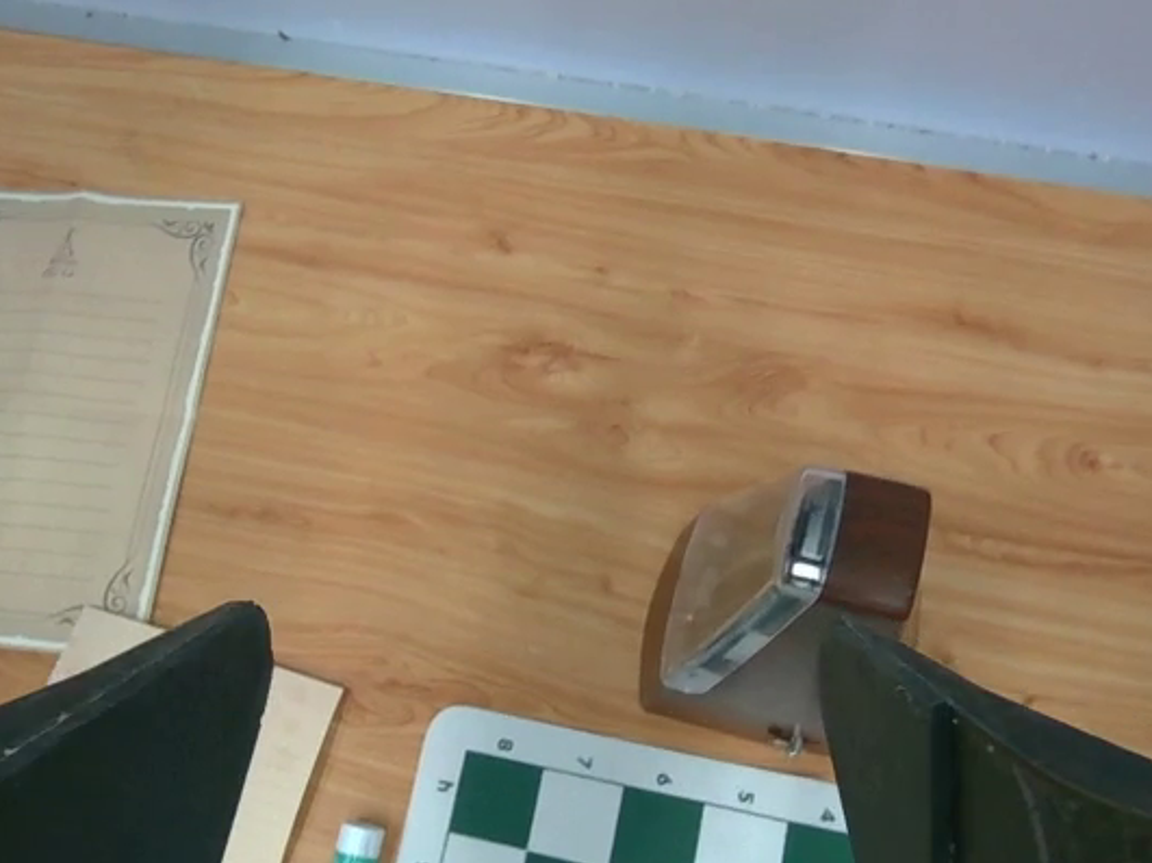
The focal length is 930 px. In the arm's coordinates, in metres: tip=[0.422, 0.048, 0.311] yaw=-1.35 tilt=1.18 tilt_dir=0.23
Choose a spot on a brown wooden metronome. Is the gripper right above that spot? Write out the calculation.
Brown wooden metronome: at (799, 554)
Spot straight below the gripper: (598, 746)
Offset right in the image ≈ 0.060 m
Offset up in the image ≈ 0.037 m
Image right, in the arm's axes = (cos(yaw), sin(yaw)) = (cos(-1.35), sin(-1.35)) = (0.219, -0.976)
Image up, in the arm's axes = (-sin(yaw), cos(yaw)) = (0.976, 0.219)
Move = offset right × image right + offset up × image up = 0.060 × (0.219, -0.976) + 0.037 × (0.976, 0.219) = (0.049, -0.050) m
Target = tip + move = (0.422, 0.048) + (0.049, -0.050) = (0.471, -0.002) m
Length of the move = √(0.049² + (-0.050)²) = 0.070 m
Lined up (within 0.02 m)? 0.070 ≥ 0.02, so no
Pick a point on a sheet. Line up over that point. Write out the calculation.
Sheet: at (7, 493)
Spot straight below the gripper: (598, 746)
Offset right in the image ≈ -0.304 m
Offset up in the image ≈ 0.130 m
Image right, in the arm's axes = (cos(yaw), sin(yaw)) = (cos(-1.35), sin(-1.35)) = (0.219, -0.976)
Image up, in the arm's axes = (-sin(yaw), cos(yaw)) = (0.976, 0.219)
Move = offset right × image right + offset up × image up = -0.304 × (0.219, -0.976) + 0.130 × (0.976, 0.219) = (0.060, 0.325) m
Target = tip + move = (0.422, 0.048) + (0.060, 0.325) = (0.482, 0.373) m
Length of the move = √(0.060² + 0.325²) = 0.330 m
Already lined up (within 0.02 m)? 0.330 ≥ 0.02, so no
